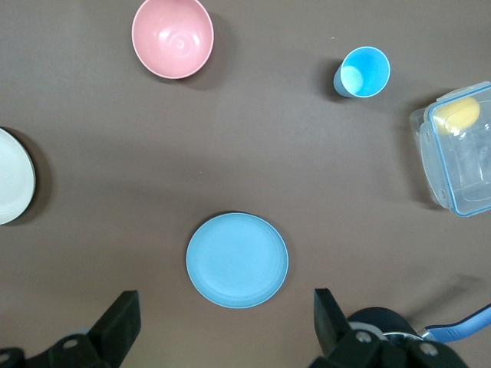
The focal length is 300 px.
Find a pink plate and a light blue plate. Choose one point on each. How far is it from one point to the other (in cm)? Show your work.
Pink plate: pixel (173, 30), depth ≈ 51.8 cm
Light blue plate: pixel (238, 254), depth ≈ 60.1 cm
Gap across the image ≈ 42.9 cm
Depth gap = 60.1 - 51.8 = 8.3 cm
Straight-line distance = √(gap across the image² + depth gap²) = √(42.9² + 8.3²) = 43.7 cm
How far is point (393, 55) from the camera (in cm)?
53.1
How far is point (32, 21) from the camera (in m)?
0.536
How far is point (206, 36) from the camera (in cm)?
50.4
